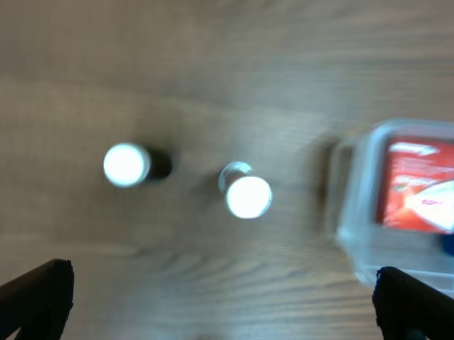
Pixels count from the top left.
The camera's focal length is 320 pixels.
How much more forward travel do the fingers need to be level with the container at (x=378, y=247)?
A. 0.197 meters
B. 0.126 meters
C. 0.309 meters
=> A
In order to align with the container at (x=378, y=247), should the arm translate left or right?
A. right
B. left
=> A
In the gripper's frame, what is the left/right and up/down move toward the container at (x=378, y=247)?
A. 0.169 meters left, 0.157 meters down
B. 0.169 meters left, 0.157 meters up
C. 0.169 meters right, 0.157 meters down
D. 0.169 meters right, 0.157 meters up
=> C
